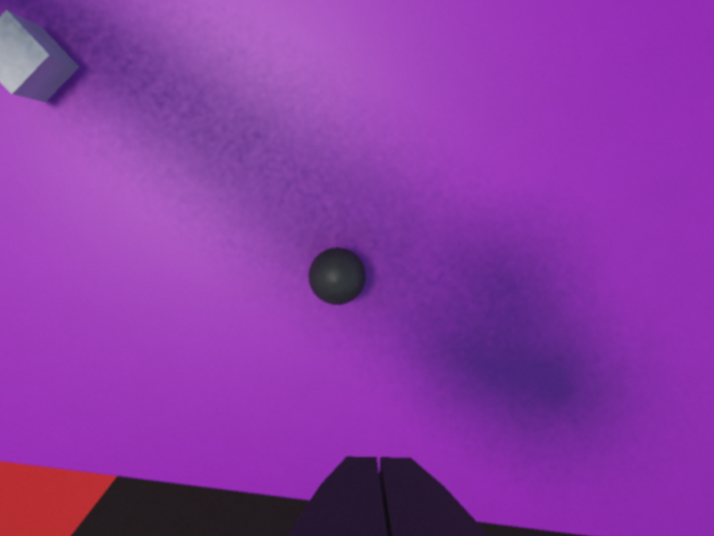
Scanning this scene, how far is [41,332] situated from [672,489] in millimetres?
503

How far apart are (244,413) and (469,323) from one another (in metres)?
0.18

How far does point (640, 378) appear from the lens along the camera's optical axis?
0.38 meters

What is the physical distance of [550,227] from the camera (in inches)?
14.21

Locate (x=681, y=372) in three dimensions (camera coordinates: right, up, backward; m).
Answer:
(0.244, -0.079, -0.382)

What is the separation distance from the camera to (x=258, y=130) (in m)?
0.35

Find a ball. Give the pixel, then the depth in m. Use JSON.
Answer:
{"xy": [336, 276], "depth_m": 0.325}

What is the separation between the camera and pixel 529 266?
36.6cm

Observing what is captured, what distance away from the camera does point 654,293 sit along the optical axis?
0.37 meters

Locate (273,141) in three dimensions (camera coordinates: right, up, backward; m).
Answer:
(-0.058, 0.088, -0.347)

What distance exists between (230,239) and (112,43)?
15.2 centimetres

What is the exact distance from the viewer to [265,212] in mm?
356

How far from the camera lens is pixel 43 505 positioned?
1420mm

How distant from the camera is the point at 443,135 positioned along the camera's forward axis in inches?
13.71

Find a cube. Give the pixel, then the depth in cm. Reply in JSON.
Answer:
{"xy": [23, 58], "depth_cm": 30.2}

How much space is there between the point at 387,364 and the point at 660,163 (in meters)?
0.24
